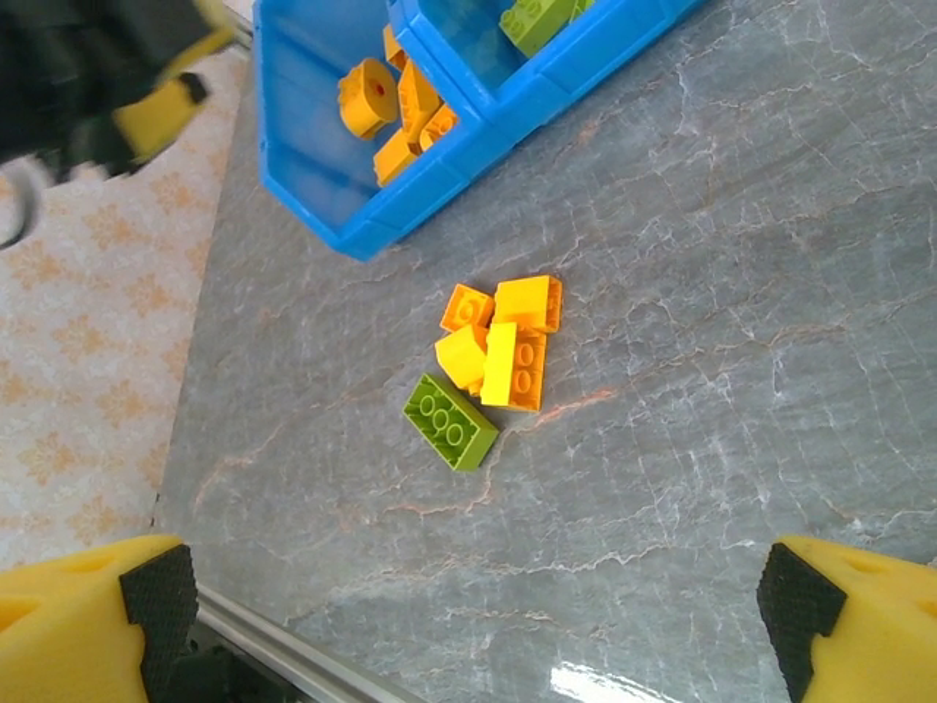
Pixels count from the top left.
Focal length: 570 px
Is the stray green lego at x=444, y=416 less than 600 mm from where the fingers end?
yes

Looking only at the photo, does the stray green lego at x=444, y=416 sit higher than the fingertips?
yes

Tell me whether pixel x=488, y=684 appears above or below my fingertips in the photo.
below

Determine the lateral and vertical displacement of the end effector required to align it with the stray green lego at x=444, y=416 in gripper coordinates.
left by 20 mm, then down by 129 mm

